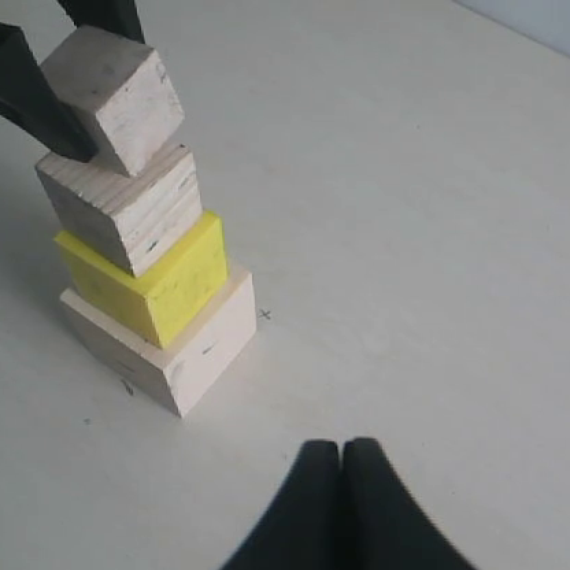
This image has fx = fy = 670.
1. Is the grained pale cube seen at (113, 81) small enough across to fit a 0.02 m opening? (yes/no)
no
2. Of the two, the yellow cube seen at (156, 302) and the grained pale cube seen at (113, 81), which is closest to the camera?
The grained pale cube, by the look of it.
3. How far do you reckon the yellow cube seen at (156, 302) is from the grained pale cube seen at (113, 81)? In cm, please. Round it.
Straight line: 12 cm.
